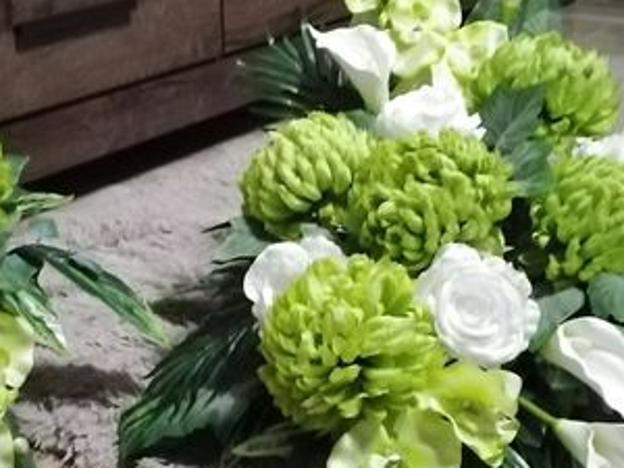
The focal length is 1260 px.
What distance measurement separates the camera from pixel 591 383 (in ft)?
2.57

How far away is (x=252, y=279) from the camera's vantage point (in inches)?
32.5

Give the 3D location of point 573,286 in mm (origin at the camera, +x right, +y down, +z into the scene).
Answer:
(171, 35, 846)

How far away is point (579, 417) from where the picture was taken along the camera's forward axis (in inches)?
32.5

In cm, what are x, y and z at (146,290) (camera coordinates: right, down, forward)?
(-16, 5, 121)

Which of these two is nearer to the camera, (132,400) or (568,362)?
(568,362)

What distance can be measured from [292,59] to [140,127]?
561 mm

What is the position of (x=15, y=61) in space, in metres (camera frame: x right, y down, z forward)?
(-0.33, -0.19, 1.39)

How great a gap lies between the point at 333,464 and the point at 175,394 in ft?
0.61

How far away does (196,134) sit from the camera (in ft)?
5.96

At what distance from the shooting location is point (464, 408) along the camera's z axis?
0.75 metres

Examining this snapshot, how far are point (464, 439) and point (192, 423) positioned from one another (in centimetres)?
21

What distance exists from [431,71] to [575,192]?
18 cm

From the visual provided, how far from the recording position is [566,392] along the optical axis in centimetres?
81

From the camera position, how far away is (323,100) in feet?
3.43

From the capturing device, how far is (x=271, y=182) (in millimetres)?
886

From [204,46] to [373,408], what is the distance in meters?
0.99

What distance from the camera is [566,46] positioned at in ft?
3.11

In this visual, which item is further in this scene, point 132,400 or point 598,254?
point 132,400

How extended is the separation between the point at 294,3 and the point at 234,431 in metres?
1.03
